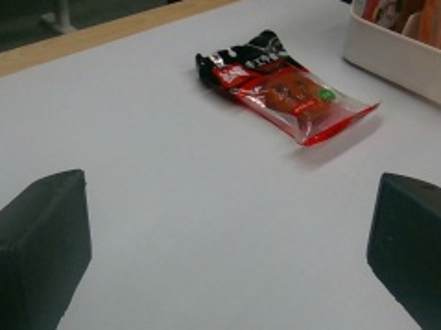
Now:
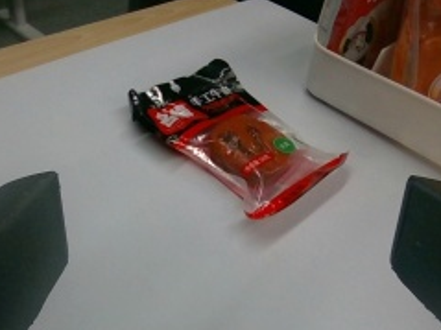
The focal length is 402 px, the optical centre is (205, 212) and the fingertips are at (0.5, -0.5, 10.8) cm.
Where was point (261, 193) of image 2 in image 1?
[309, 129]
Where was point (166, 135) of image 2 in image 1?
[229, 88]
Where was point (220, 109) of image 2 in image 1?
[271, 69]
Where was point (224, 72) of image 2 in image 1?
[272, 41]
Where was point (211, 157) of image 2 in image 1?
[266, 103]
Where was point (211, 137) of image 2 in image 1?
[265, 88]
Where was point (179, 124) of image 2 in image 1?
[238, 80]
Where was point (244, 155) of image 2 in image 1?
[293, 101]
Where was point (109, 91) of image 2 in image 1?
[177, 58]
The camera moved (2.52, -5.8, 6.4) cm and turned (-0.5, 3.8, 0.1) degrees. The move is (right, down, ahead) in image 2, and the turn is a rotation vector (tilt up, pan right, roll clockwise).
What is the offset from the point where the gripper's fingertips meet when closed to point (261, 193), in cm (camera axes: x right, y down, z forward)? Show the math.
Same point in image 1: (309, 129)
Lens distortion: small
Without the rotation = (309, 129) rotated by (0.5, -3.8, -0.1) degrees = (281, 126)
Parallax in y = 126 - 193 = -67 px
Pixels from centre = 126 - 212 = -86 px
Depth = (focal length × move down - pixels from centre × move ahead) / parallax = (402 × (-5.8) - (-86) × 6.4) / (-67) = (-2331.6 - (-550.4)) / (-67) = -1781.2 / (-67) = 26.6 cm
Right of the camera = (x - centre x) × depth / focal length = (261 - 205) × 26.6 / 402 = 3.7 cm
Down from the camera = (y - centre y) × depth / focal length = (193 - 212) × 26.6 / 402 = -1.3 cm
From the fingertips = (right, down, depth) - fingertips = (3.7, -1.3, 26.6) - (0.5, -0.5, 10.8) = (3.2, -0.8, 15.8) cm
Would closing now pinch that exact spot? no
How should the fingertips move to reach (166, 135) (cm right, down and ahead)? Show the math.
Same point in image 1: (229, 88)
Lens distortion: small
Without the rotation = (229, 88) rotated by (0.5, -3.8, -0.1) degrees = (202, 84)
Parallax in y = 84 - 135 = -51 px
Pixels from centre = 84 - 212 = -128 px
Depth = (focal length × move down - pixels from centre × move ahead) / parallax = (402 × (-5.8) - (-128) × 6.4) / (-51) = (-2331.6 - (-819.2)) / (-51) = -1512.4 / (-51) = 29.7 cm
Right of the camera = (x - centre x) × depth / focal length = (166 - 205) × 29.7 / 402 = -2.9 cm
Down from the camera = (y - centre y) × depth / focal length = (135 - 212) × 29.7 / 402 = -5.7 cm
From the fingertips = (right, down, depth) - fingertips = (-2.9, -5.7, 29.7) - (0.5, -0.5, 10.8) = (-3.4, -5.2, 18.9) cm
Would closing now pinch that exact spot? no
